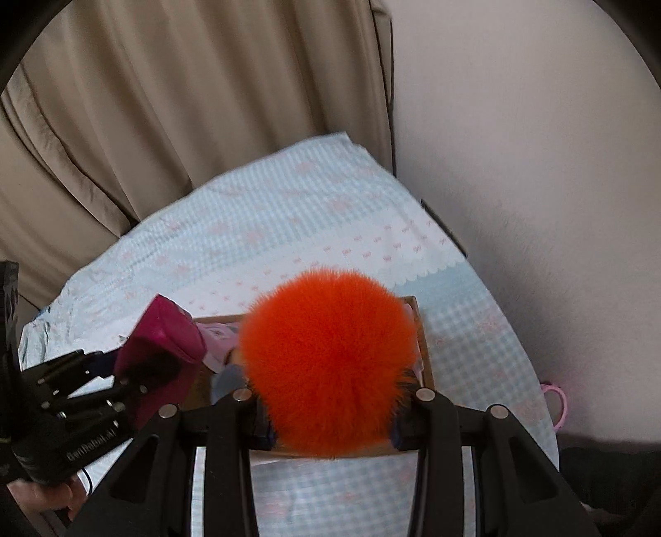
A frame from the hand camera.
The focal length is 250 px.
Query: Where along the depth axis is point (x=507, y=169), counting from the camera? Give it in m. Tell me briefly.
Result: Somewhere near 0.359 meters.
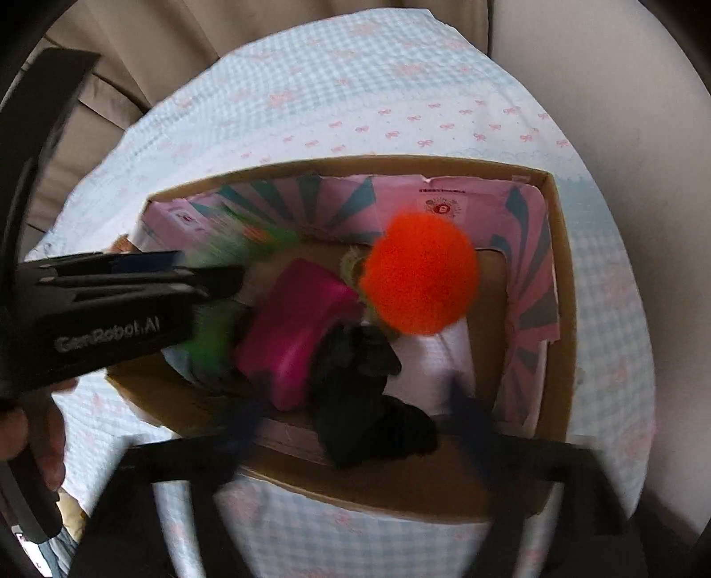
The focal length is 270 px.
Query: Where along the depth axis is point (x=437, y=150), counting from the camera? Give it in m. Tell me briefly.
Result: Somewhere near 0.236 meters.
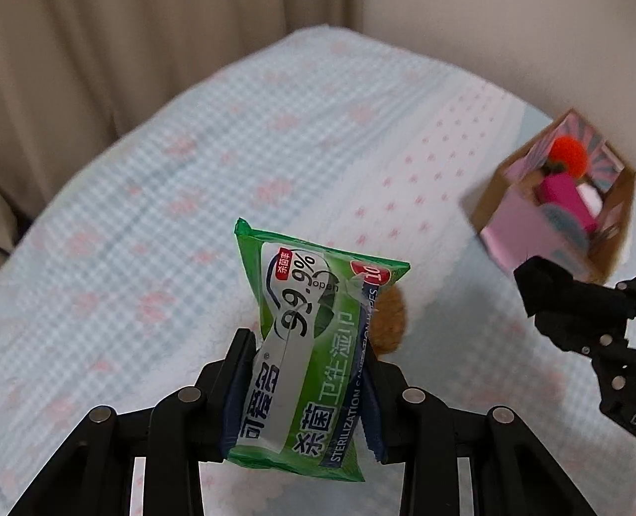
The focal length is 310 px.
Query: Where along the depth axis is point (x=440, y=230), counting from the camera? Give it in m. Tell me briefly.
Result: Somewhere near 0.356 meters.
